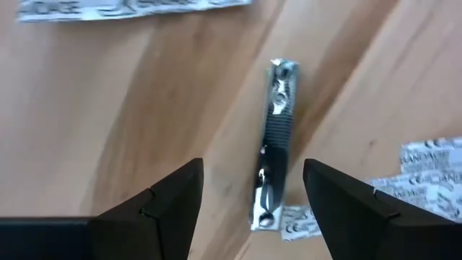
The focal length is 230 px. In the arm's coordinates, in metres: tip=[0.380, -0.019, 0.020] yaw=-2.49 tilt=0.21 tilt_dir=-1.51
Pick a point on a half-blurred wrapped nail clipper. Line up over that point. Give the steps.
Half-blurred wrapped nail clipper: at (276, 137)
Where the gripper would land: (250, 166)
Error right in the image ≈ 0.011 m
Error up in the image ≈ 0.016 m
Image right, in the arm's axes = (cos(yaw), sin(yaw)) = (cos(-2.49), sin(-2.49)) = (-0.795, -0.606)
Image up, in the arm's axes = (-sin(yaw), cos(yaw)) = (0.606, -0.795)
Move = error right · image right + error up · image up = 0.011 · (-0.795, -0.606) + 0.016 · (0.606, -0.795) = (0.001, -0.019) m
Target = tip + move = (0.380, -0.019) + (0.001, -0.019) = (0.381, -0.038) m
Distance to move = √(0.001² + (-0.019)²) = 0.019 m
Lined up before the move (within 0.02 m)? 0.019 < 0.02, so yes
